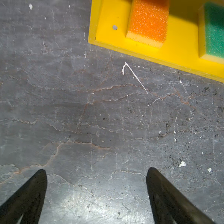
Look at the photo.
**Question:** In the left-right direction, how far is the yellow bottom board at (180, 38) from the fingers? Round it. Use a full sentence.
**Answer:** For the fingers to line up with the yellow bottom board at (180, 38), the hand should shift 7 in to the right.

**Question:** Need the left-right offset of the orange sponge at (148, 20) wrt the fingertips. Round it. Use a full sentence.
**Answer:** The TCP must translate sideways to align with the orange sponge at (148, 20), by 4 in to the right.

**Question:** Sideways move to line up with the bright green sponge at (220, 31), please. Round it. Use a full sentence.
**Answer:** Centering the tool tip on the bright green sponge at (220, 31) calls for a sideways translation of 10 in to the right.

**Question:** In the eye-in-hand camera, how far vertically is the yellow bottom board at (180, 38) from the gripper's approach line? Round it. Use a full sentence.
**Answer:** To line the gripper up with the yellow bottom board at (180, 38) in its own frame, it must move 3 in up.

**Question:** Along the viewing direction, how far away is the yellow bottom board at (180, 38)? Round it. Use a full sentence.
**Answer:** The distance between the lens and the yellow bottom board at (180, 38) is 10 in.

